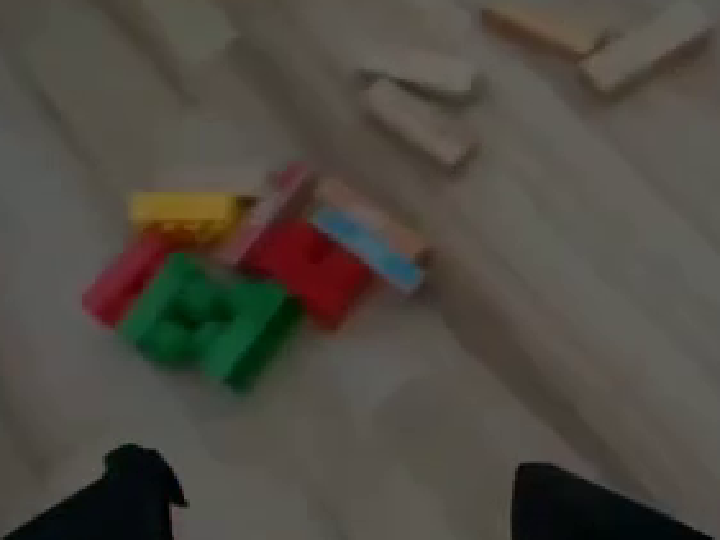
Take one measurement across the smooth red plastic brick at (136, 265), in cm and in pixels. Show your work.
True span ≈ 6.2 cm
Endpoints: (95, 317), (159, 237)
Span in pixels = √((159 - 95)² + (317 - 237)²) = 102 px
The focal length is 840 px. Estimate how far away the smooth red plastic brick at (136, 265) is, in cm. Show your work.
Distance = focal length · true span / span in pixels = 840 · 6.2 / 102 = 51.1 cm
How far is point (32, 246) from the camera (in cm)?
56.4
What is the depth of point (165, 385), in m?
0.508
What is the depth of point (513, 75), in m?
0.512
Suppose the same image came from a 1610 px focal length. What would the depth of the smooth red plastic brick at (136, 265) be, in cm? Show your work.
Distance = focal length · true span / span in pixels = 1610 · 6.2 / 102 = 97.9 cm
